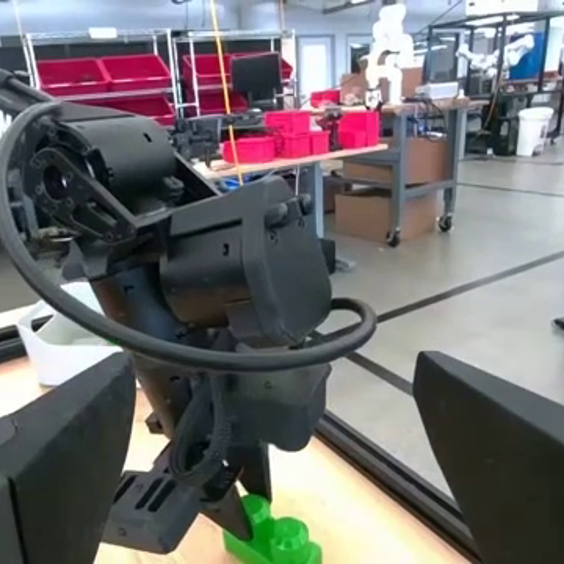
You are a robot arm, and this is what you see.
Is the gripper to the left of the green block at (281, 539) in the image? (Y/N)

Y

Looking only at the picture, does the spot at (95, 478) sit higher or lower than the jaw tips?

lower

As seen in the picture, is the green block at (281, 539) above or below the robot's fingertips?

below

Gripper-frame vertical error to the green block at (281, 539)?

down by 21.1 cm

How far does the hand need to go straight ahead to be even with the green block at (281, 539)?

14.9 cm

